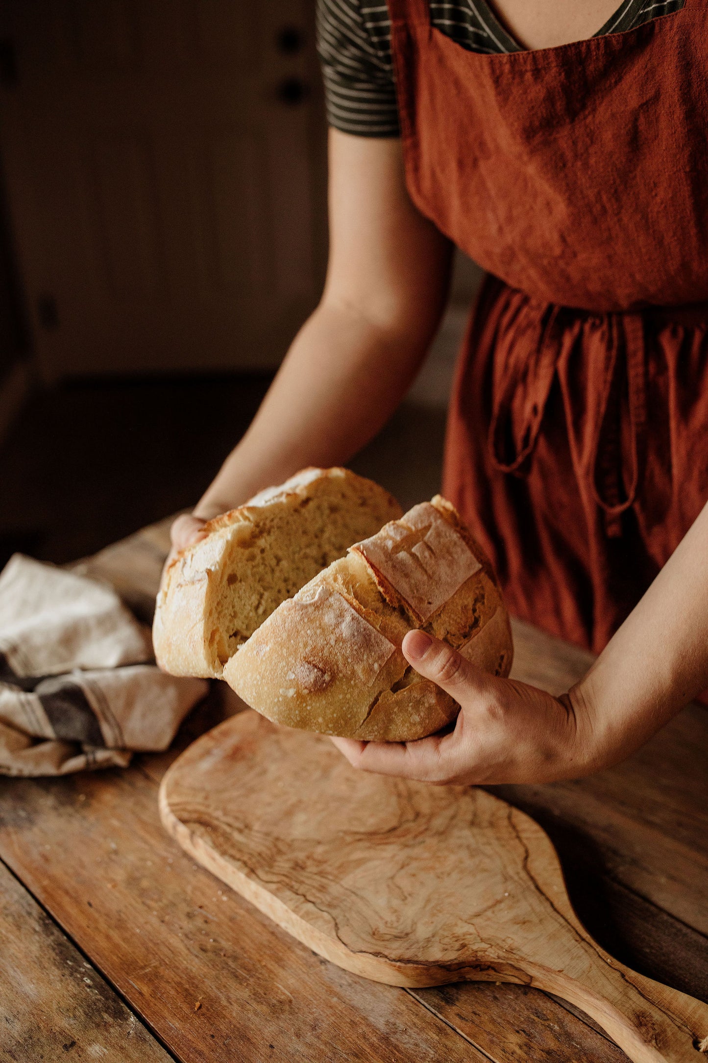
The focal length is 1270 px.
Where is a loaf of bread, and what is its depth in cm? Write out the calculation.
Location: (368, 631)
Endpoints: (258, 710), (487, 561)
Apparent size = √((487 − 258)² + (710 − 561)²) = 273 px
Real size ≈ 18.0 cm
Distance from the camera = focal length × real size / apparent size = 1270 × 18.0 / 273 = 83.7 cm
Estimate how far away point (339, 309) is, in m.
1.089
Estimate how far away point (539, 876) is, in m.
0.870
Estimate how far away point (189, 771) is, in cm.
96.7
